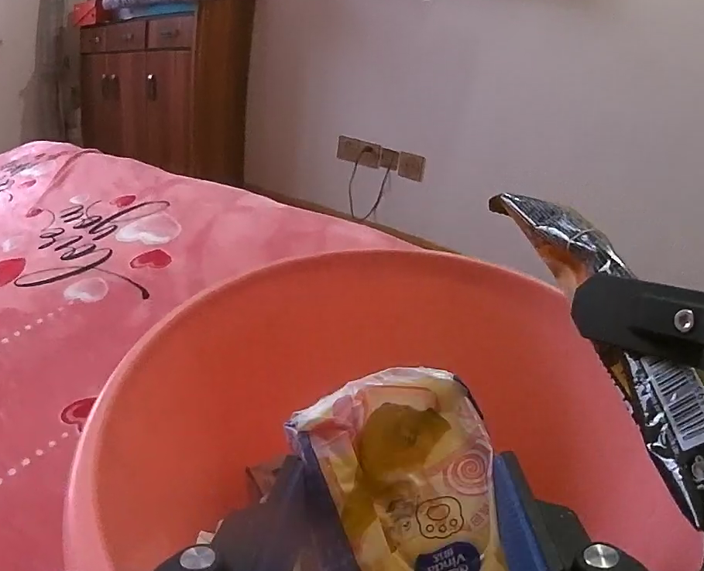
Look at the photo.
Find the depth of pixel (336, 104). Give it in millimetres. Approx. 1677 millimetres.
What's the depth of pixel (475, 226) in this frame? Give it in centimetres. Approx. 159.4 centimetres.
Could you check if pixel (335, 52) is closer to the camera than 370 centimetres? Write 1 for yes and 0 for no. 1
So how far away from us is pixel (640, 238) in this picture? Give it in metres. Approx. 1.283 metres.
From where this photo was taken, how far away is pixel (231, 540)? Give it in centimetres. Approx. 8.3 centimetres.
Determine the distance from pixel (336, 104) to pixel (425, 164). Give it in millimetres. Approx. 408 millimetres.
